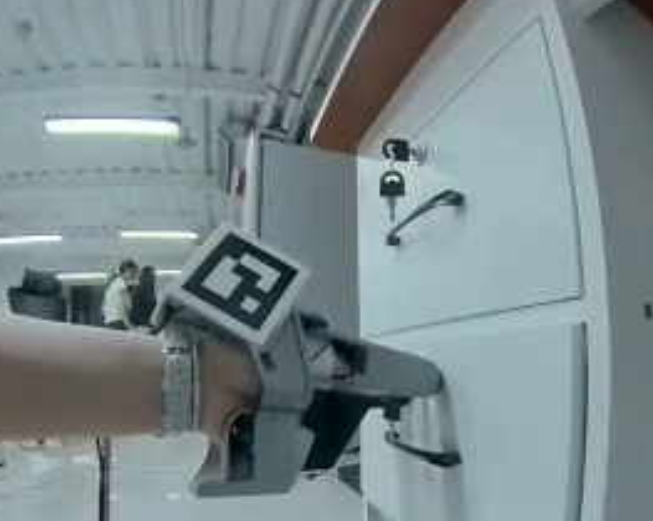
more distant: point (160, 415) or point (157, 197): Point (157, 197).
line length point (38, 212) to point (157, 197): 167.1 cm.
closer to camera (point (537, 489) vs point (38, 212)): Point (537, 489).
